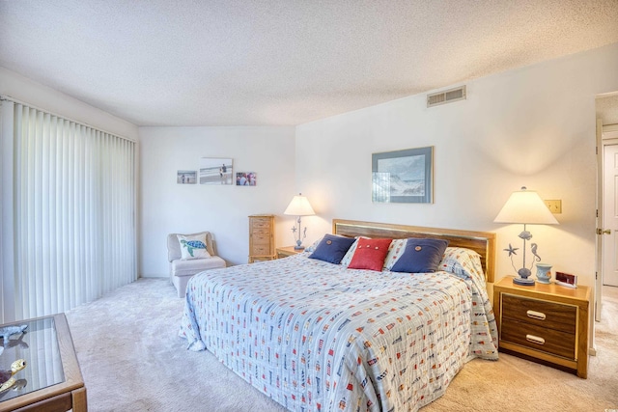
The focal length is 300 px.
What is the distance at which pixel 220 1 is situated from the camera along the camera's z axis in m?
1.80

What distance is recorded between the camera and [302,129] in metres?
4.84

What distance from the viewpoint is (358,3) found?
5.97 feet

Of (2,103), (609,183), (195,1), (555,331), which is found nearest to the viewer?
(195,1)

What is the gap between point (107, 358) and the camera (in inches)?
96.7

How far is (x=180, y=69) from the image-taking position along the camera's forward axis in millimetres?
2777

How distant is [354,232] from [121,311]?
2.98 metres

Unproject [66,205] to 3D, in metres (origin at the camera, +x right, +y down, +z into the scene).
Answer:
(-2.82, -0.01, 3.47)

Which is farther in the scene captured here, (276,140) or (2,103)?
(276,140)

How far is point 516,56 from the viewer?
2.52m

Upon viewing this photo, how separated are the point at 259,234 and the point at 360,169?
191 centimetres

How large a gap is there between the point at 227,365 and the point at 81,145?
329 centimetres

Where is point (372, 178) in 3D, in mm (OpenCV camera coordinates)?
(818, -362, 3865)

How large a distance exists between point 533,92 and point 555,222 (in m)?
1.20

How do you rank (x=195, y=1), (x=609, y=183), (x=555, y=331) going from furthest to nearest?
(x=609, y=183), (x=555, y=331), (x=195, y=1)

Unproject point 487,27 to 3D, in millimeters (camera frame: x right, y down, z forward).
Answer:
(1236, -1239, 2074)

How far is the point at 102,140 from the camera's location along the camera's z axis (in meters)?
4.13

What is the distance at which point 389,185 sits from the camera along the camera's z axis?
12.0 ft

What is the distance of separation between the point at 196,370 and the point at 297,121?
357 centimetres

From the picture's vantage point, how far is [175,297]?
4000 mm

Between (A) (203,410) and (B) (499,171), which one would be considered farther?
(B) (499,171)

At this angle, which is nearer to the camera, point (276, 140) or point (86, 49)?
point (86, 49)

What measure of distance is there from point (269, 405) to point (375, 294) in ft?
3.19
